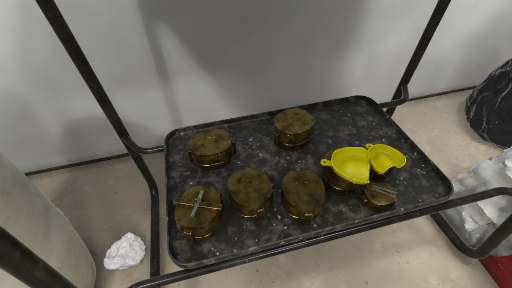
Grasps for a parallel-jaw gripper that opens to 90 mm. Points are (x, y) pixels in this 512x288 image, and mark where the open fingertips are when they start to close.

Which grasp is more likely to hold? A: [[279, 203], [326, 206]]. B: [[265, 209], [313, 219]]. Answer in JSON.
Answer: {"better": "A", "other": "slips"}

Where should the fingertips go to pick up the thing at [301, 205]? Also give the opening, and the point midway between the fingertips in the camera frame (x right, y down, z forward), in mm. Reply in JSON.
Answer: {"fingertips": [[279, 199], [326, 206]], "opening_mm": 90, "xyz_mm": [89, 112, 538]}

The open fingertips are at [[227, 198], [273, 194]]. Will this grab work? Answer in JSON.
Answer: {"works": true}

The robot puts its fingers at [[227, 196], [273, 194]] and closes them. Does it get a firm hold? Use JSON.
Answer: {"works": true}

